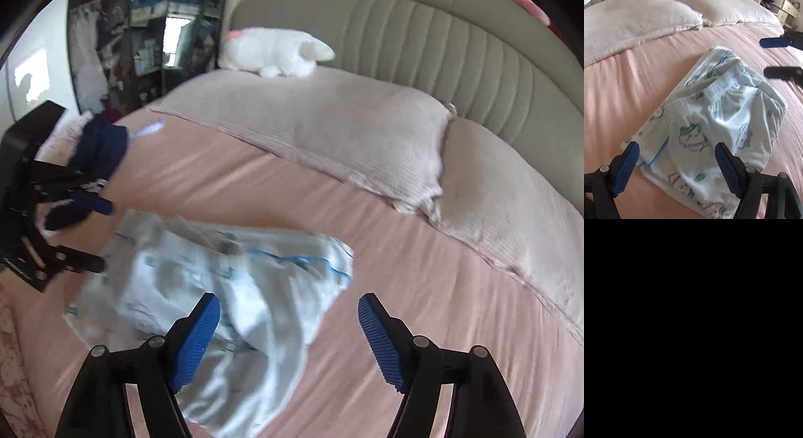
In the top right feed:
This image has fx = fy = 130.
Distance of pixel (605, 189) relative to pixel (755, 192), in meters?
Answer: 0.080 m
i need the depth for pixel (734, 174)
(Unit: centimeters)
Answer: 7.2 cm
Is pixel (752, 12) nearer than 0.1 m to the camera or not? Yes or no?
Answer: no
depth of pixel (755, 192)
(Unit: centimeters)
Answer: 5.2 cm
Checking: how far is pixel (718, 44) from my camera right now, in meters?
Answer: 0.251 m
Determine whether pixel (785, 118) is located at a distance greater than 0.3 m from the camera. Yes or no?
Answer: no
